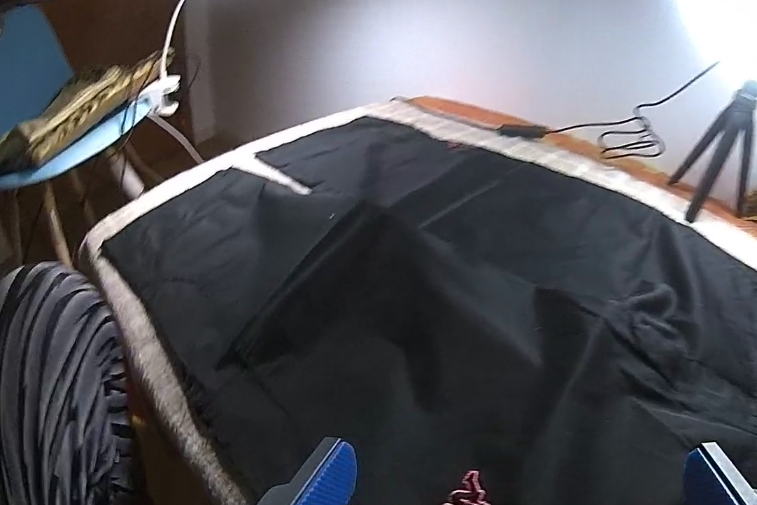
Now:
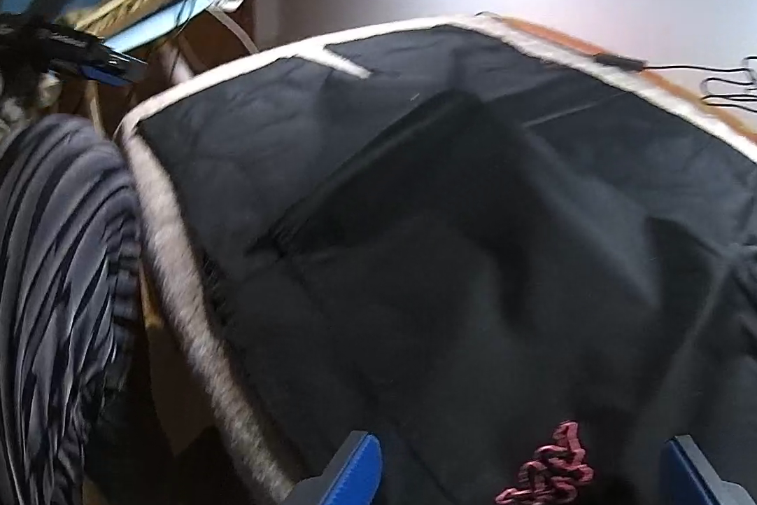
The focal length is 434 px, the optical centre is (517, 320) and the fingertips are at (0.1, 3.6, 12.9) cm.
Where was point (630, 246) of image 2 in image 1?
[518, 319]
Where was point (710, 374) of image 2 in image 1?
[588, 417]
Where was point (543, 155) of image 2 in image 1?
[441, 253]
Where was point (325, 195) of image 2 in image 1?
[272, 313]
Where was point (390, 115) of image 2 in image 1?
[314, 234]
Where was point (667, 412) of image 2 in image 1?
[549, 452]
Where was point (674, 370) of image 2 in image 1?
[555, 418]
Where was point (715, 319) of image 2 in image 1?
[590, 370]
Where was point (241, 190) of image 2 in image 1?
[204, 310]
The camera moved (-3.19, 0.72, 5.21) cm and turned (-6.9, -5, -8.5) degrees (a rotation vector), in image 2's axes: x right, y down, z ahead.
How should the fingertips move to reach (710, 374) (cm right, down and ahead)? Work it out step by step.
In image 1: (588, 417)
Lens distortion: too large to triangulate
Depth ≈ 17.4 cm
Right of the camera ≈ 8.4 cm
Down from the camera ≈ 2.3 cm
From the fingertips = (right, down, depth) − fingertips = (8.4, 2.3, 17.4) − (0.1, 3.6, 12.9) = (8.3, -1.3, 4.5) cm
Is that point where the fingertips would close? no
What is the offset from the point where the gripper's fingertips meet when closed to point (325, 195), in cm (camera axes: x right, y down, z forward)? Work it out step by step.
In image 1: (272, 313)
Lens distortion: too large to triangulate
Depth ≈ 19.3 cm
Right of the camera ≈ -9.5 cm
Down from the camera ≈ -6.2 cm
From the fingertips = (right, down, depth) − fingertips = (-9.5, -6.2, 19.3) − (0.1, 3.6, 12.9) = (-9.6, -9.8, 6.4) cm
Is that point where the fingertips would close? no
